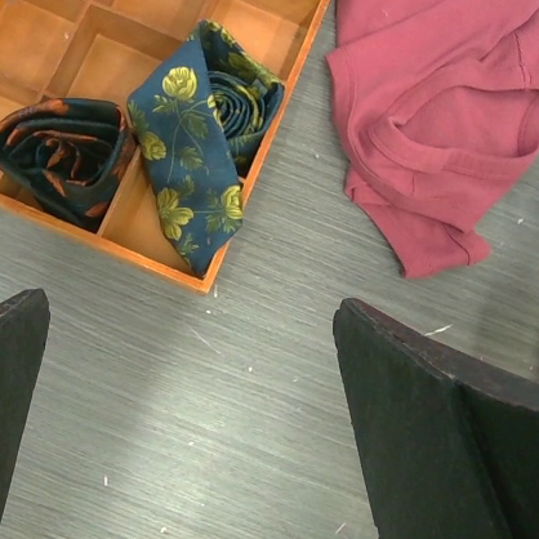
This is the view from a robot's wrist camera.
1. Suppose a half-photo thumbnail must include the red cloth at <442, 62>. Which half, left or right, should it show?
Right
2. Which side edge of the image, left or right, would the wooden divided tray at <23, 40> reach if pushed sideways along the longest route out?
Right
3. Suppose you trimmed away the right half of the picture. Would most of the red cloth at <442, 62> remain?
No
